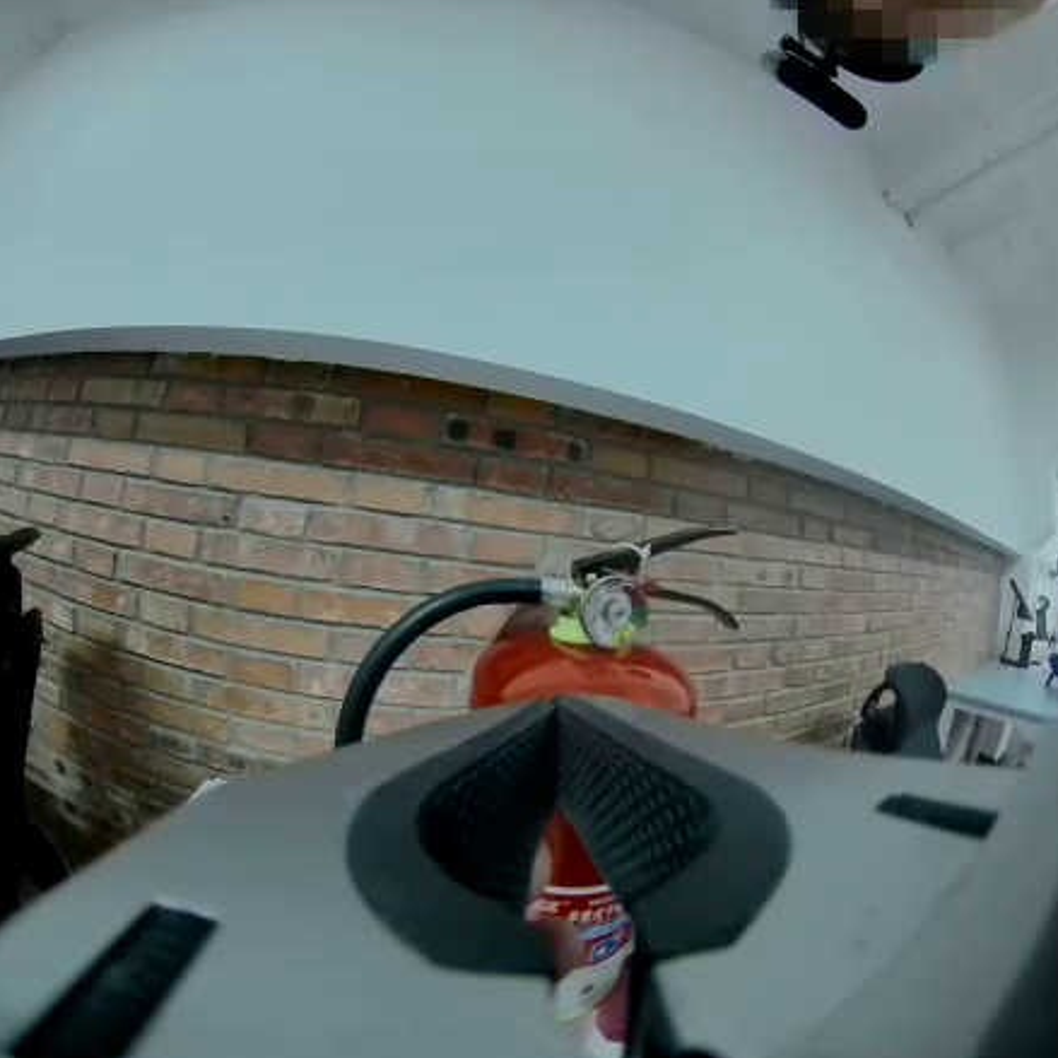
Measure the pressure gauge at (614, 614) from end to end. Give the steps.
True size ≈ 3.5 cm
Endpoints: (614, 577), (614, 647)
Size in pixels = 647 − 577 = 70 px
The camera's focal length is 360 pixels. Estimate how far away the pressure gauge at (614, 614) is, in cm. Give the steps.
Distance = focal length × true size ÷ size in pixels = 360 × 3.5 ÷ 70 = 18.0 cm
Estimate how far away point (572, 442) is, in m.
0.605
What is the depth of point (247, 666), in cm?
44.0
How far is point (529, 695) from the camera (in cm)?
16.4
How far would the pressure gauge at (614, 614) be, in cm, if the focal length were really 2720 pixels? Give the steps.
Distance = focal length × true size ÷ size in pixels = 2720 × 3.5 ÷ 70 = 136.0 cm
